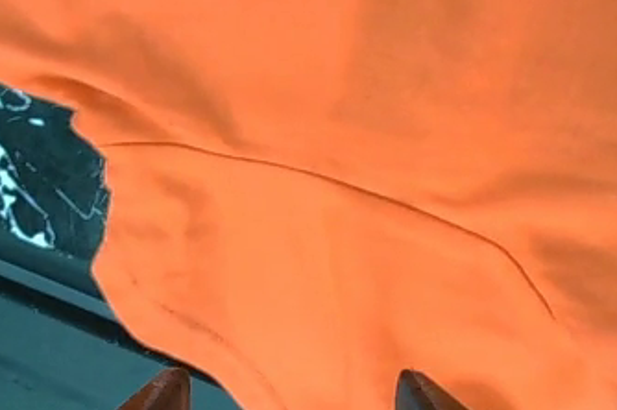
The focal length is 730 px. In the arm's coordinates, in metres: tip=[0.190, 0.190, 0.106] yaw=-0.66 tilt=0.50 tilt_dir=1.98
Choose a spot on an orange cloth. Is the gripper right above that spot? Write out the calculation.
Orange cloth: at (507, 119)
Where the gripper would land: (422, 189)
Gap right in the picture ≈ 0.020 m
Gap up in the picture ≈ 0.025 m
Picture right, in the arm's axes = (cos(yaw), sin(yaw)) = (cos(-0.66), sin(-0.66)) = (0.790, -0.613)
Picture up, in the arm's axes = (-sin(yaw), cos(yaw)) = (0.613, 0.790)
Move = gap right × picture right + gap up × picture up = 0.020 × (0.790, -0.613) + 0.025 × (0.613, 0.790) = (0.031, 0.007) m
Target = tip + move = (0.190, 0.190) + (0.031, 0.007) = (0.221, 0.197) m
Length of the move = √(0.031² + 0.007²) = 0.032 m
Lined up (within 0.02 m)? 0.032 ≥ 0.02, so no
